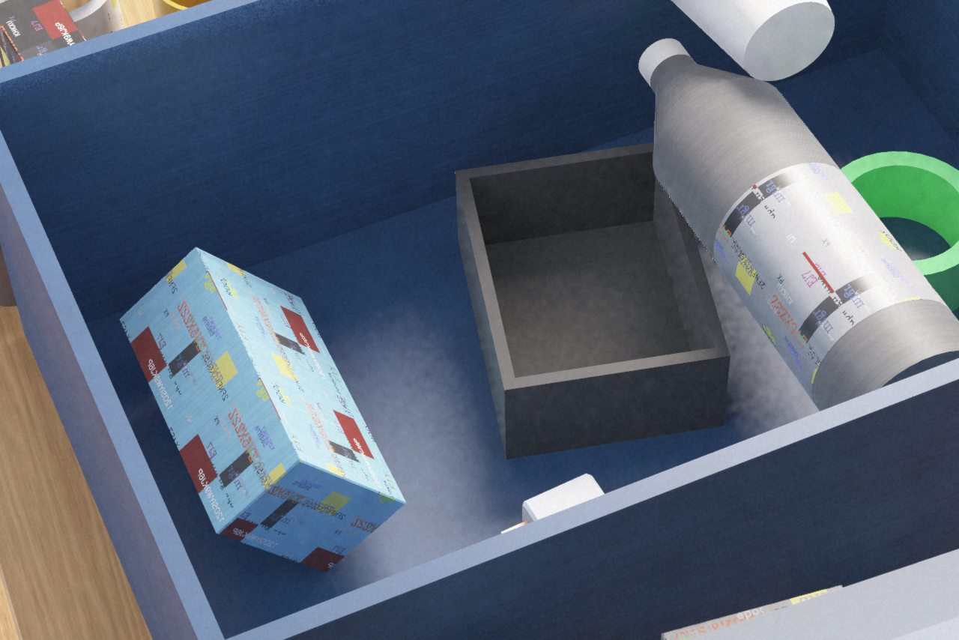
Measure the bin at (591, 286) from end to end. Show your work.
Physical span ≈ 18.0 cm
Endpoints: (571, 154), (616, 441)
Span in the image = √((616 − 571)² + (441 − 154)²) = 291 px
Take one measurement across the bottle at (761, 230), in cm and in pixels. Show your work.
Physical span ≈ 8.6 cm
Endpoints: (716, 263), (843, 173)
Span in the image = √((843 − 716)² + (263 − 173)²) = 156 px
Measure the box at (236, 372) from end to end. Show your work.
Physical span ≈ 19.1 cm
Endpoints: (179, 262), (335, 564)
Span in the image = √((335 − 179)² + (564 − 262)²) = 340 px
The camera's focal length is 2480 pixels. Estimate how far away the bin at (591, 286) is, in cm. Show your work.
Depth = focal length × physical span ÷ span in the image = 2480 × 18.0 ÷ 291 = 153.4 cm
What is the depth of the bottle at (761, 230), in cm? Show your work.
Depth = focal length × physical span ÷ span in the image = 2480 × 8.6 ÷ 156 = 136.7 cm
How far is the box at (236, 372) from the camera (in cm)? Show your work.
Depth = focal length × physical span ÷ span in the image = 2480 × 19.1 ÷ 340 = 139.3 cm
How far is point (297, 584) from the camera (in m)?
1.392
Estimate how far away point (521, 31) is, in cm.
148.2
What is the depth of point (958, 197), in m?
1.501
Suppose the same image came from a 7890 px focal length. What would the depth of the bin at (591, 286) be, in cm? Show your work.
Depth = focal length × physical span ÷ span in the image = 7890 × 18.0 ÷ 291 = 488.0 cm
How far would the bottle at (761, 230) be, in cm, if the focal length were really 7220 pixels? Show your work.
Depth = focal length × physical span ÷ span in the image = 7220 × 8.6 ÷ 156 = 398.0 cm
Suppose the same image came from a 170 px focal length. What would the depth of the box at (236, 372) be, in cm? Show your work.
Depth = focal length × physical span ÷ span in the image = 170 × 19.1 ÷ 340 = 9.6 cm
